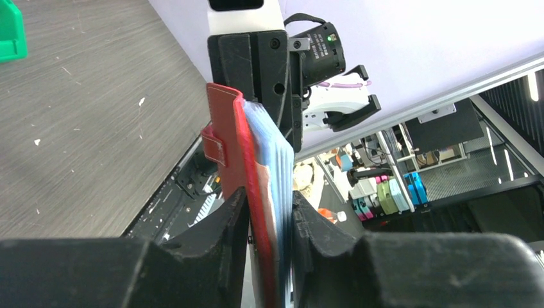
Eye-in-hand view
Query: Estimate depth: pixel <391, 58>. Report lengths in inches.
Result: 29.9 inches
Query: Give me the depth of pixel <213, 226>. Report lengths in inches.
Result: 3.4 inches
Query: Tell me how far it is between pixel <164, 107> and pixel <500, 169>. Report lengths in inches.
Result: 227.6 inches
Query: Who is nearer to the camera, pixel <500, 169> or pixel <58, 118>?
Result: Pixel <58, 118>
